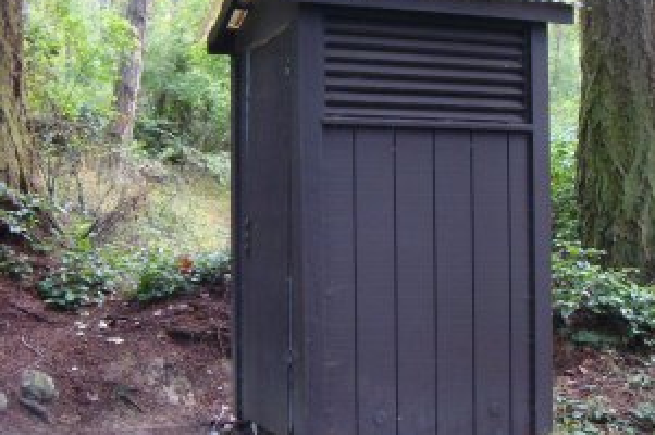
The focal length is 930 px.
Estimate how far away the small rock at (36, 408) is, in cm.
509.4
